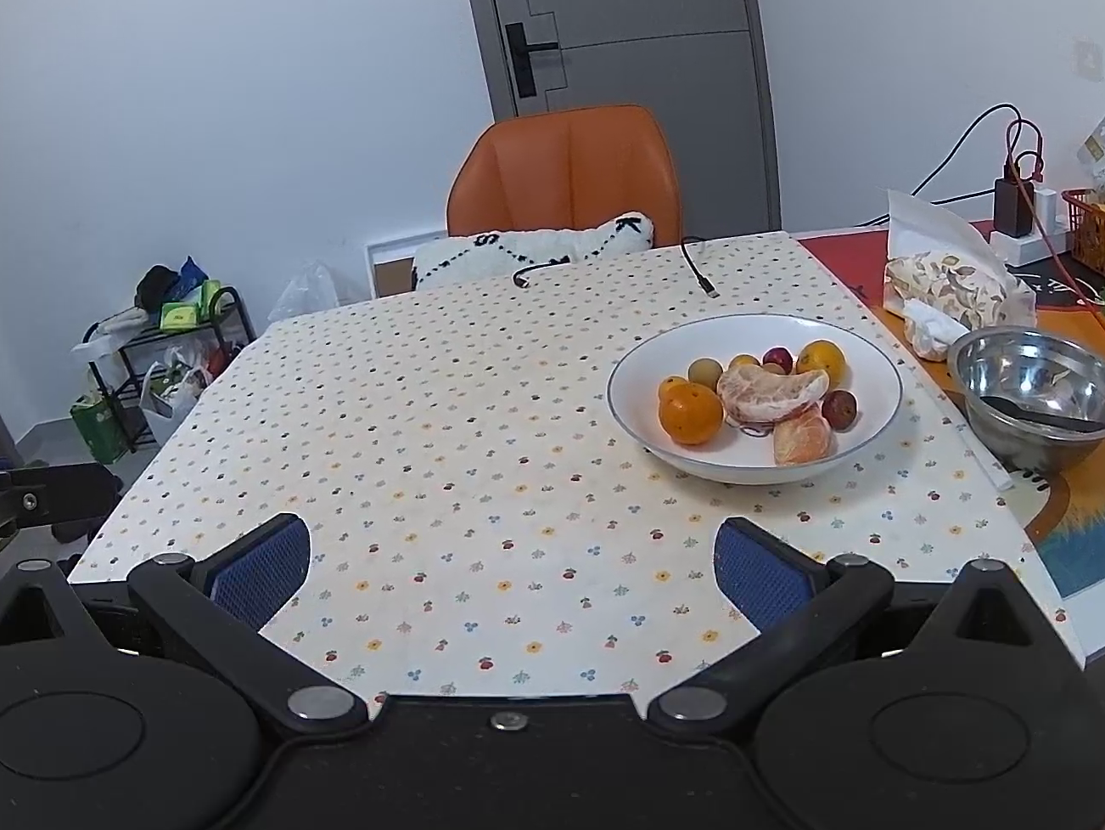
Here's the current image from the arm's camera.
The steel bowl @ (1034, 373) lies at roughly 34.8 cm from the camera.
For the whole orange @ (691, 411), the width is 4.1 cm.
